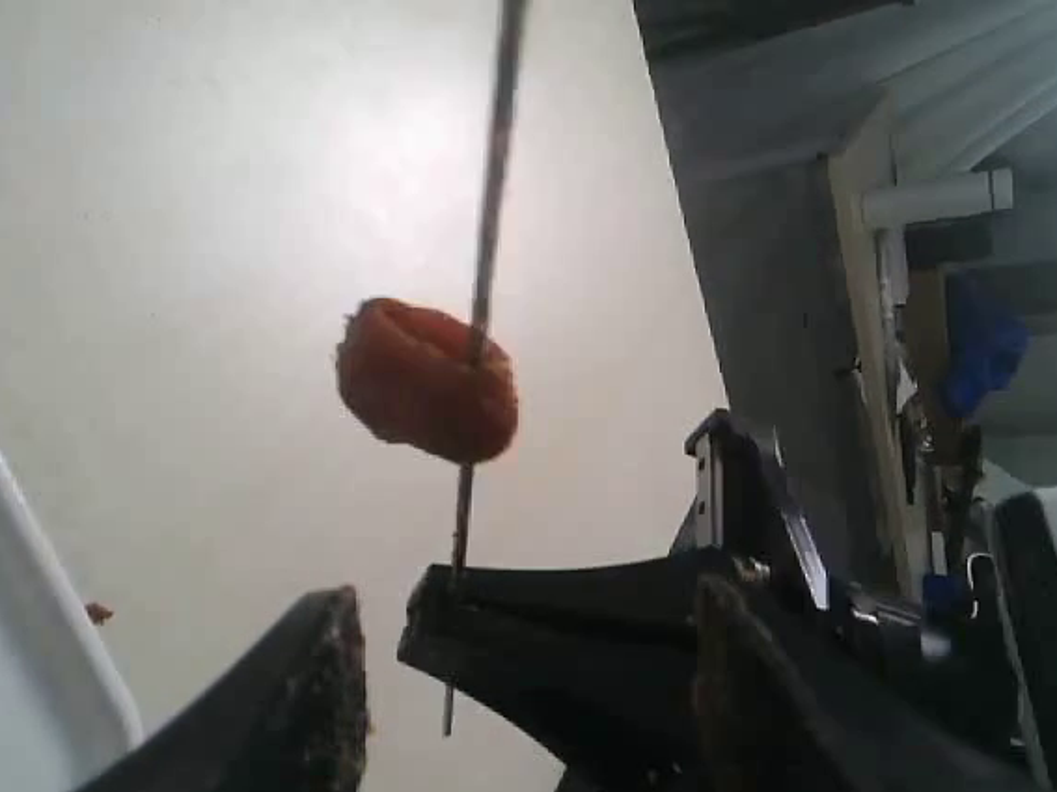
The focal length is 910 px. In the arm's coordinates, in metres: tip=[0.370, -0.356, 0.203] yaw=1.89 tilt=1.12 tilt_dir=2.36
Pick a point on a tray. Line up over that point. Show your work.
Tray: at (27, 703)
Spot straight below the gripper: left of the image
Offset right in the image ≈ 0.074 m
Offset up in the image ≈ -0.051 m
Image right, in the arm's axes = (cos(yaw), sin(yaw)) = (cos(1.89), sin(1.89)) = (-0.314, 0.949)
Image up, in the arm's axes = (-sin(yaw), cos(yaw)) = (-0.949, -0.314)
Move = offset right × image right + offset up × image up = 0.074 × (-0.314, 0.949) + (-0.051) × (-0.949, -0.314) = (0.025, 0.086) m
Goal = tip + move = (0.370, -0.356) + (0.025, 0.086) = (0.395, -0.270) m
Length of the move = √(0.025² + 0.086²) = 0.090 m
Lined up already (within 0.02 m)? 0.090 ≥ 0.02, so no
